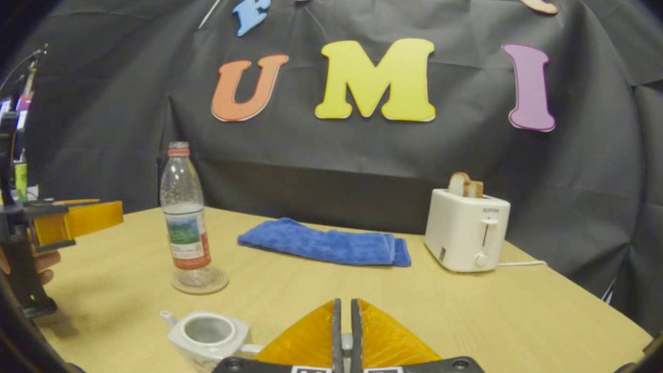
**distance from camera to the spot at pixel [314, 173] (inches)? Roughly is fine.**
about 32 inches

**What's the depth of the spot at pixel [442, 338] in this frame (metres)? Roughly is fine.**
about 0.23 metres

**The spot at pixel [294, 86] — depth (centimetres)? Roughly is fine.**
about 84 centimetres

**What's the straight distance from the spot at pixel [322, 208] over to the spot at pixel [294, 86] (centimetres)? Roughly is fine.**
about 49 centimetres

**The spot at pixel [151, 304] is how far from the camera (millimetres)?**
about 246 millimetres

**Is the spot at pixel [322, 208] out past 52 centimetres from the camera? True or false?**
true

